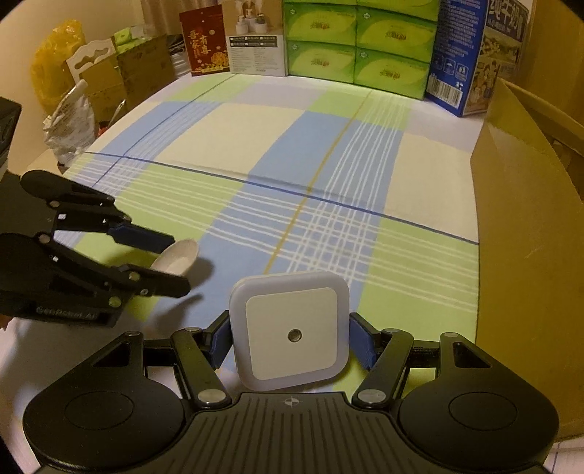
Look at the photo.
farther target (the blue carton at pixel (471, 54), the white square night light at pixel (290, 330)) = blue carton
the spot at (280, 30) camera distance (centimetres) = 38
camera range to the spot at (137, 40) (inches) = 34
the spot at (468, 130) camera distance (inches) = 14
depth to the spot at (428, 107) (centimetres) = 38
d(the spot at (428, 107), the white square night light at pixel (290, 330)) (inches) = 18
